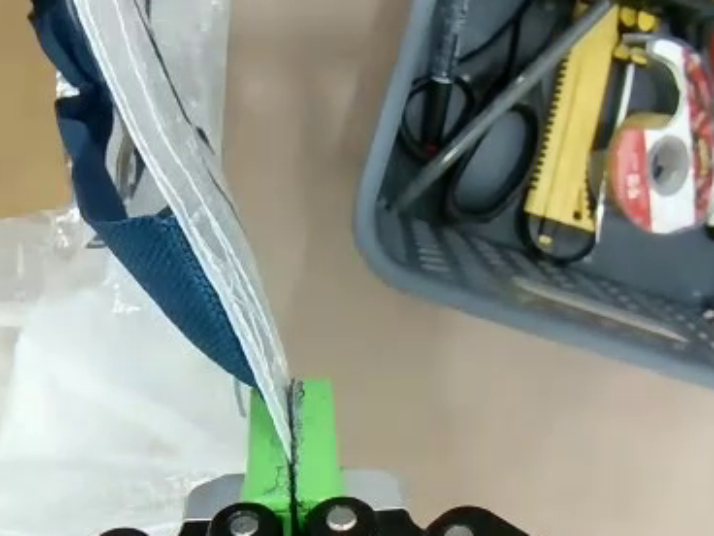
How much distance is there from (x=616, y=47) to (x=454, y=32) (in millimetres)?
80

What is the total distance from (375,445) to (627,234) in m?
0.172

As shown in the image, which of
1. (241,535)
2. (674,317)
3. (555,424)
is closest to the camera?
(241,535)

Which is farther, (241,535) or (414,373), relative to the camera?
(414,373)

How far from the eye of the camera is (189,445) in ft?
1.177

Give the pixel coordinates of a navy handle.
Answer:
(150, 268)

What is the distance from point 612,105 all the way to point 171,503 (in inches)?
12.10

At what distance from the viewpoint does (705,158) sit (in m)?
0.326

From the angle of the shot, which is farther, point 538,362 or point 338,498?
point 538,362

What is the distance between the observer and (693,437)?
0.375 metres

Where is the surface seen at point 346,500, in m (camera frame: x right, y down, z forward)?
(-0.001, 0.037, 0.109)

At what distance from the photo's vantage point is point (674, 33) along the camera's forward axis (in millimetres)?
315

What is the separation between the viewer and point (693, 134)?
0.320 metres

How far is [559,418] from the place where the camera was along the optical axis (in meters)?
0.368

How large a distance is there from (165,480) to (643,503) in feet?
0.908

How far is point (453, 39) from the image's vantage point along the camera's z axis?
306mm

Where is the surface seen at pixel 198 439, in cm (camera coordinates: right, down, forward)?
(-8.2, 9.1, 35.8)

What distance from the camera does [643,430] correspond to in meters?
0.372
